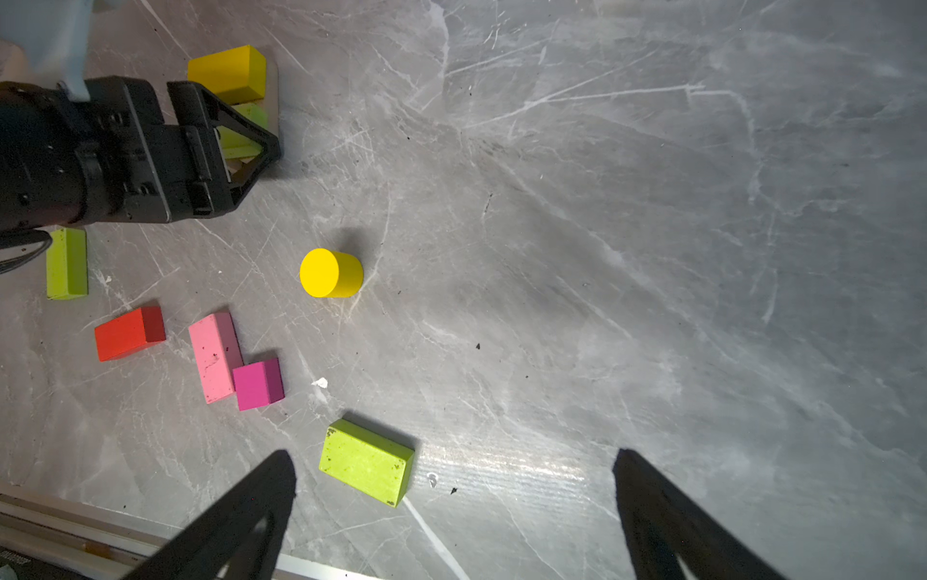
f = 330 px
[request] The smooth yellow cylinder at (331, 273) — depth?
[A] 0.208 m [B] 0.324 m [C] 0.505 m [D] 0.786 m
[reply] A
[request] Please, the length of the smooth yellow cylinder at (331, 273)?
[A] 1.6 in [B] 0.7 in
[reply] A
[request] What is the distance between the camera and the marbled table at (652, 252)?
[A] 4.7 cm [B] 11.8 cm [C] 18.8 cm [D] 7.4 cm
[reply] C
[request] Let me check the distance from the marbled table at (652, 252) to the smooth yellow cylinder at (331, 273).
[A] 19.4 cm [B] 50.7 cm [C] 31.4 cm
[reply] A
